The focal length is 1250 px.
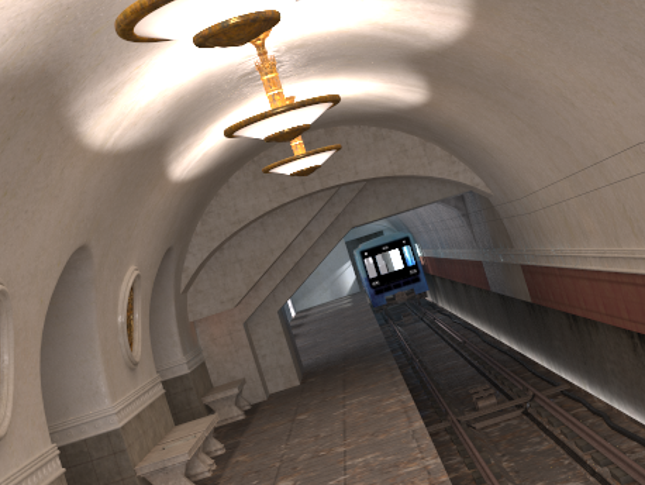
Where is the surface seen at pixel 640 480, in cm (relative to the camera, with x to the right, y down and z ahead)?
(308, 230, 1196)

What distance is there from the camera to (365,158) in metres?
19.9

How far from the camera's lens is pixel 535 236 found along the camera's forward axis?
58.9 ft

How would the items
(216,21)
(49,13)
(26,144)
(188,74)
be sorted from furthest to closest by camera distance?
(188,74) → (26,144) → (49,13) → (216,21)

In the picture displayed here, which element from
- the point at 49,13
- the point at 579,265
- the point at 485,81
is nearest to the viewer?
the point at 49,13

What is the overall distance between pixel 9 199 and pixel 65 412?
505cm

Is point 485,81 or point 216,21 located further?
point 485,81

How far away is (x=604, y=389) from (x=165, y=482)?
6.54m

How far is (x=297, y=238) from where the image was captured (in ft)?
70.6

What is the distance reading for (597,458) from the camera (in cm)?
1352

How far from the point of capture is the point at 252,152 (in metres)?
19.2

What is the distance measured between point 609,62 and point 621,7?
4.27 feet

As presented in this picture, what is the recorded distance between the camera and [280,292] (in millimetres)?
22345

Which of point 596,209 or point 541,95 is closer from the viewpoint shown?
point 541,95

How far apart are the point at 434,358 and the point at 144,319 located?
15151 mm

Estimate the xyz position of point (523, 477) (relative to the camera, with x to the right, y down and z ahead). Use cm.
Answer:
(238, 278, 1468)

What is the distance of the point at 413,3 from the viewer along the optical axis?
9.92m

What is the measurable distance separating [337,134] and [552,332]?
15.4 feet

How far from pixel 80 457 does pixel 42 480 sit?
338 cm

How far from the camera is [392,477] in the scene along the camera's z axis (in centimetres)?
1108

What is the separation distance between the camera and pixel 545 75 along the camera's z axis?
35.2 feet

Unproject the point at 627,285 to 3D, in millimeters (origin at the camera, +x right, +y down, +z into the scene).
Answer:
(3191, 451, 13021)

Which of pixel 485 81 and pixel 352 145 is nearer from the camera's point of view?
pixel 485 81
